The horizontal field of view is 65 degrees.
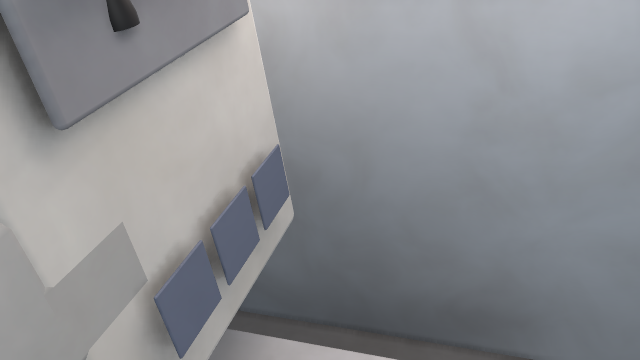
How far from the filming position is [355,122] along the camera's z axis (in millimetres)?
2016

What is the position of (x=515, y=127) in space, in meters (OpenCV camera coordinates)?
(0.710, -0.191, 1.813)

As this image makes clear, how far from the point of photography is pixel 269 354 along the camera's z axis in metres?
1.556

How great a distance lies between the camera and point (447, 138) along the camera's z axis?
1923 millimetres

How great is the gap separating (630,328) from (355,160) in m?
1.372

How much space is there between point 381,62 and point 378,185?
0.550 meters

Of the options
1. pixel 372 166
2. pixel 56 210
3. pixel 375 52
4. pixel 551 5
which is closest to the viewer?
pixel 56 210

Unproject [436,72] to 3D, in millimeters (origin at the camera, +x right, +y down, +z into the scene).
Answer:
(419, -387, 1797)

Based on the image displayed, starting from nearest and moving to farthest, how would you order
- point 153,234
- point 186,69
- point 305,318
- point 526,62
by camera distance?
point 153,234 → point 186,69 → point 526,62 → point 305,318

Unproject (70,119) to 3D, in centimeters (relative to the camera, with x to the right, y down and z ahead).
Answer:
(-37.5, -9.1, 75.0)

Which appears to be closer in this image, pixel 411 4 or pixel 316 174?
pixel 411 4

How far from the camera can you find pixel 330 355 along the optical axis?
1.520 metres

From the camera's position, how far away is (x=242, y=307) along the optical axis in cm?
293.4

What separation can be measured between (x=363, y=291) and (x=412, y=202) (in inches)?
25.06

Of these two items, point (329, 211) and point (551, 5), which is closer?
point (551, 5)

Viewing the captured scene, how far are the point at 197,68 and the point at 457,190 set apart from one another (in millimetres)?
1266

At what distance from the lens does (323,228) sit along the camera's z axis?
7.828 feet

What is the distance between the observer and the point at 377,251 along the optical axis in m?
2.354

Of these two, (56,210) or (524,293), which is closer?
(56,210)

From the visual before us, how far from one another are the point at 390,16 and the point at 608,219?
1120mm

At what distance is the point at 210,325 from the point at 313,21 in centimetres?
114.8

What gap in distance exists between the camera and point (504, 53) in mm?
1686

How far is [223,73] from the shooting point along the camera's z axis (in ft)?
4.055
